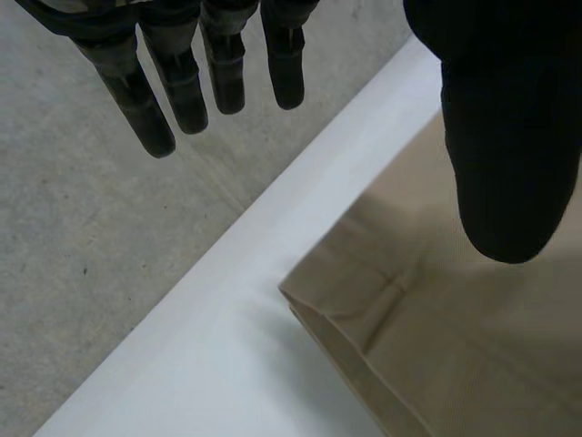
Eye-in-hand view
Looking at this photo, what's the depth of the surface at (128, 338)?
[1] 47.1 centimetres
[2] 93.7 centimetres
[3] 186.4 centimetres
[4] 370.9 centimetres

1

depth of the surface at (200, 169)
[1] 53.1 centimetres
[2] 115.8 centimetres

1

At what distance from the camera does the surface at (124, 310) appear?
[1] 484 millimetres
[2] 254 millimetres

1

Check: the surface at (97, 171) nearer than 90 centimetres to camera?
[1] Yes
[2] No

1

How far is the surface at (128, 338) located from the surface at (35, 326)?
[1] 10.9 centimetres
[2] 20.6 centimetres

1

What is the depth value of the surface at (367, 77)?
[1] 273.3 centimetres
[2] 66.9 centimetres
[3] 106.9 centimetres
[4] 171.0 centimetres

2

